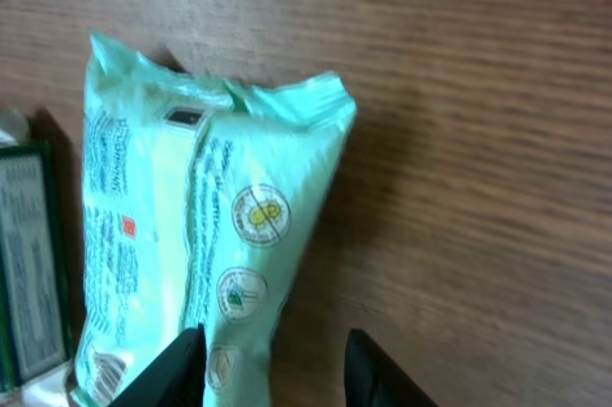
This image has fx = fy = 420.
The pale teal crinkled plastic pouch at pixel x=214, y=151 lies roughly 5 centimetres from the fingertips.
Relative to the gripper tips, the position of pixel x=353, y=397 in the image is lower.
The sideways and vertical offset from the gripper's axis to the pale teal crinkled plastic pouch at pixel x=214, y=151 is 1 centimetre to the left and 4 centimetres up.
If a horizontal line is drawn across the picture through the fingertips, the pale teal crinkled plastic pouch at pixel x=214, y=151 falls above it.
